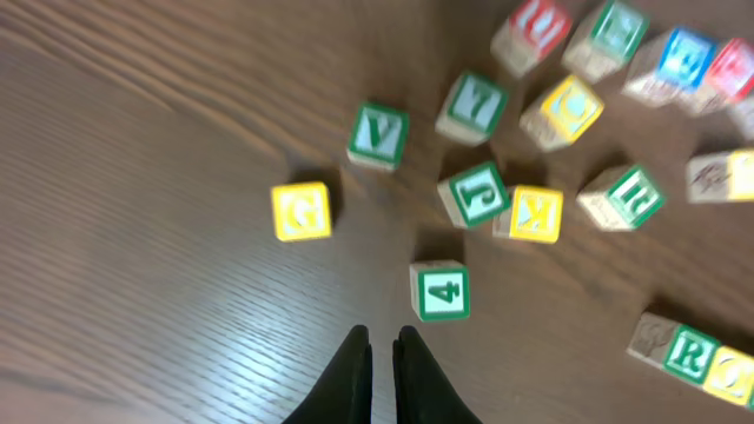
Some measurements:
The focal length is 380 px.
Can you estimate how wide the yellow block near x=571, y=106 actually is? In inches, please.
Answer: roughly 1.2 inches
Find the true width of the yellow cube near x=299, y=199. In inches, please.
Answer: I'd put it at 1.2 inches.
